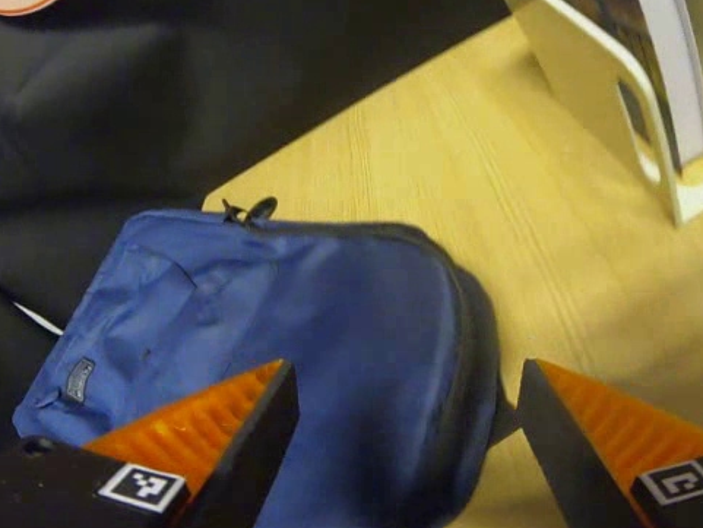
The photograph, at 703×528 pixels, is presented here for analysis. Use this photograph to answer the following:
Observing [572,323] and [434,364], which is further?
[572,323]

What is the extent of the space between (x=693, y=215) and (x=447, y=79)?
1.196 feet

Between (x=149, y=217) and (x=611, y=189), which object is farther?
(x=149, y=217)

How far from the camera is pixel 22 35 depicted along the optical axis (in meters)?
0.411

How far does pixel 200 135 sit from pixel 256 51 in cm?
17.0

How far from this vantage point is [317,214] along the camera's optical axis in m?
0.509

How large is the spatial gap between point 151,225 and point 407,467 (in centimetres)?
38.5

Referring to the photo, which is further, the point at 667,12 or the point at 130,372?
the point at 130,372

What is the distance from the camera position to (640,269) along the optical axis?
0.258m

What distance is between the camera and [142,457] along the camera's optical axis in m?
0.099

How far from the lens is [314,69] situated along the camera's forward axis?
0.552 m

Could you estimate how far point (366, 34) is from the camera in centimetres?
51.1

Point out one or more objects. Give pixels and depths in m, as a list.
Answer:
- soft blue fabric schoolbag (331, 356): 0.266 m

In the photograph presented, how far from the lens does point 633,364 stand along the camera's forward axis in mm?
231

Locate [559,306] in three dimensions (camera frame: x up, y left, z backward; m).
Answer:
(-0.036, -0.133, -0.284)

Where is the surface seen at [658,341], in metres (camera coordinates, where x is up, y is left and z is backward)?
(-0.060, -0.174, -0.228)

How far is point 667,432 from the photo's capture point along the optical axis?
9.3cm

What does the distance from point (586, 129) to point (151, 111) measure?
534 mm
